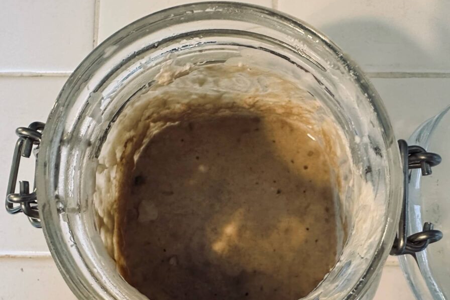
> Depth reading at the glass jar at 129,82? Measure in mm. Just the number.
216
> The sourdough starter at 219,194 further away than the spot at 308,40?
yes
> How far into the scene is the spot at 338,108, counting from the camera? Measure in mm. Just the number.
215
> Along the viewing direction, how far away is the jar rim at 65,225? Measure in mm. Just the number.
202
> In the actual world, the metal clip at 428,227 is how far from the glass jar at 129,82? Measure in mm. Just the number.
104
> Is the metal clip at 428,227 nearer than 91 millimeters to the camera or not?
no
